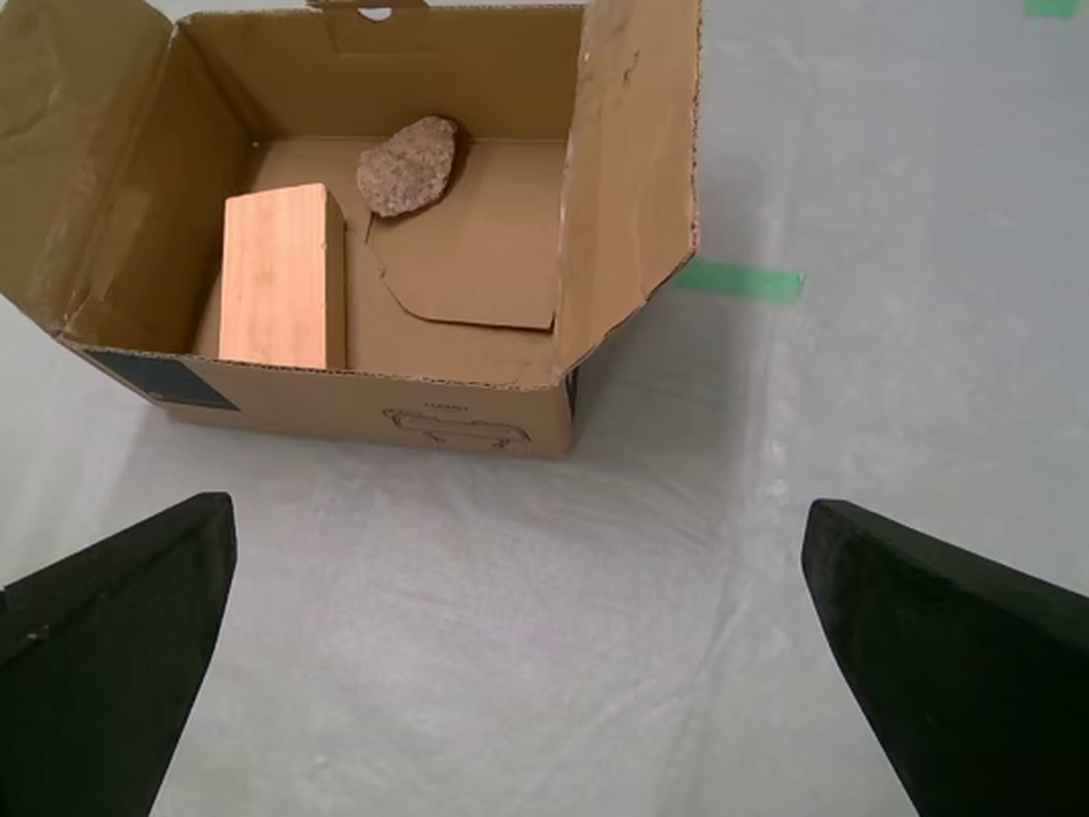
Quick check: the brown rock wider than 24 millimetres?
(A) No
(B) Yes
(B)
